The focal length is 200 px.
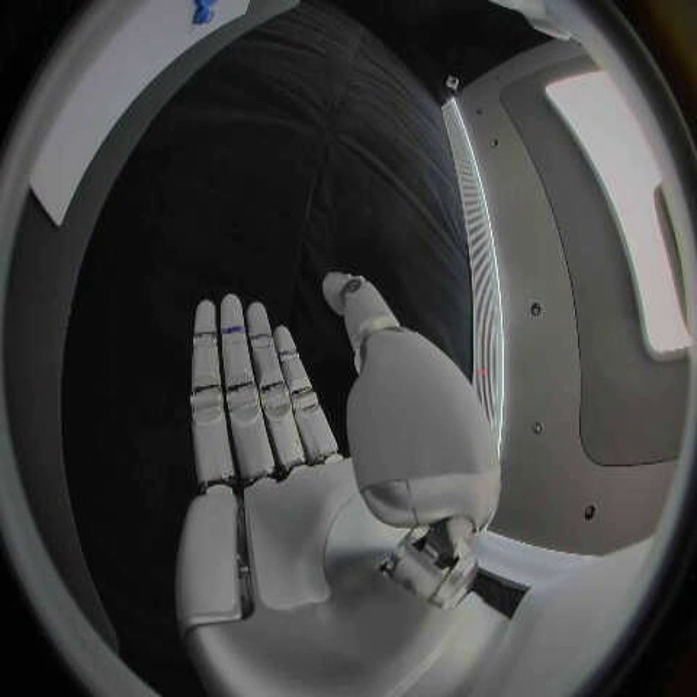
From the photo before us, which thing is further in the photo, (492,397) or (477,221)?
(477,221)

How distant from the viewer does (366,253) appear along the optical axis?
2.504ft

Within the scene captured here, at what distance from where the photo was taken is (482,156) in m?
1.213

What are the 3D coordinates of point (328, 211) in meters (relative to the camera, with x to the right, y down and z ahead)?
(-0.058, -0.413, 0.678)

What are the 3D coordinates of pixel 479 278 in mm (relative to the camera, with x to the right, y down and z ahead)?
(1043, -422, 1257)

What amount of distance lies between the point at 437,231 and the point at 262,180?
3.460 feet

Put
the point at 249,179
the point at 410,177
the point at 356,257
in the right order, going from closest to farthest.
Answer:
the point at 249,179
the point at 356,257
the point at 410,177

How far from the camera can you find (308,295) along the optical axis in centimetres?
61.9

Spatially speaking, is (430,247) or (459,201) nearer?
(430,247)

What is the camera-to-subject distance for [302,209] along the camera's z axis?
2.038 feet

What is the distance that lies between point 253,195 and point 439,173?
4.724ft

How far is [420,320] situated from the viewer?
0.920 m

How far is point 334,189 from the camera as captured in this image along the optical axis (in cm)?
69.7

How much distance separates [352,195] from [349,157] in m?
0.183

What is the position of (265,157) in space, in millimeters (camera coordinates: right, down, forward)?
(-285, -545, 546)

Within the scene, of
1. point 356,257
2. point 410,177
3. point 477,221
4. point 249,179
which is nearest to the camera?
point 249,179

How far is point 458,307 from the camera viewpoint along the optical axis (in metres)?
1.164

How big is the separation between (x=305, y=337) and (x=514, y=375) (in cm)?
126.0

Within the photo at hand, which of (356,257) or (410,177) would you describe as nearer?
(356,257)

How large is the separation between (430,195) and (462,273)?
0.506 metres

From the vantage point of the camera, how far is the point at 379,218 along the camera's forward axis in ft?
2.684

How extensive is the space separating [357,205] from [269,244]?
0.421 m

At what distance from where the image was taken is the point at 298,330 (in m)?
0.592
